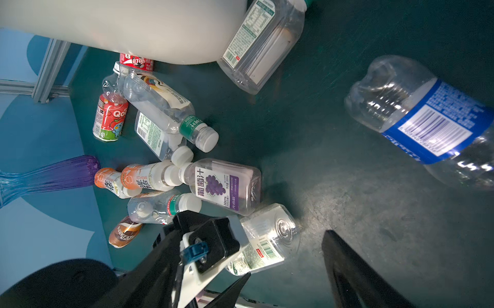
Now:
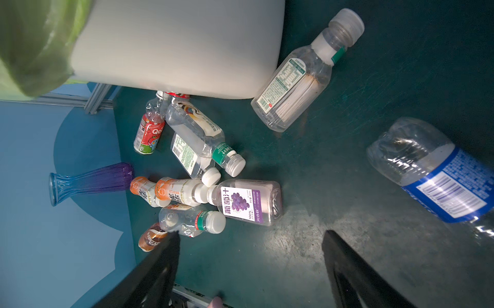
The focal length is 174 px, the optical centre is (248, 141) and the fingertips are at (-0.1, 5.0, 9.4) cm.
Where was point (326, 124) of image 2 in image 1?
[301, 81]
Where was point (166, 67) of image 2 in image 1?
out of view
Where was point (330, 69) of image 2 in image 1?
[303, 13]
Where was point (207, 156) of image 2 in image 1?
[174, 132]
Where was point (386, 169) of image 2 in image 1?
[367, 116]
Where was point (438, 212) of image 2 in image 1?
[421, 153]
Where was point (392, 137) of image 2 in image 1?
[372, 77]
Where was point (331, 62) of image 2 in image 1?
[304, 5]
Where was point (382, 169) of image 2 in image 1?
[362, 117]
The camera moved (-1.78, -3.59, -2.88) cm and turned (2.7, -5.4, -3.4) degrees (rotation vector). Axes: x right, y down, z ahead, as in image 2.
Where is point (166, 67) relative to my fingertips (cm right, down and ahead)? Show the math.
Same point in image 1: out of view, so can't triangulate
Estimated depth ≈ 16.0 cm
Right of the camera ≈ -7.6 cm
Down from the camera ≈ -6.5 cm
Offset = (right, down, depth) − fingertips = (-7.6, -6.5, 16.0) − (-0.1, 5.0, 9.4) = (-7.5, -11.5, 6.6) cm
If I closed now, would that point be between the fingertips? no
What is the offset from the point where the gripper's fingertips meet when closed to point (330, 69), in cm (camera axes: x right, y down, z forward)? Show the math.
Same point in image 1: (303, 13)
Lens distortion: small
Corrected for the turn = (303, 13) rotated by (-2.7, 5.4, 3.4) degrees = (327, 25)
Parallax in y = 25 − 69 = -44 px
Pixels from centre = 25 − 141 = -116 px
Depth = (focal length × move down − pixels from centre × move ahead) / parallax = (174 × (-3.59) − (-116) × (-2.88)) / (-44) = (-624.66 − 334.08) / (-44) = -958.74 / (-44) = 21.8 cm
Right of the camera ≈ 10.3 cm
Down from the camera ≈ -8.5 cm
Offset = (right, down, depth) − fingertips = (10.3, -8.5, 21.8) − (-0.1, 5.0, 9.4) = (10.4, -13.5, 12.4) cm
If I closed now, would that point be between the fingertips? no
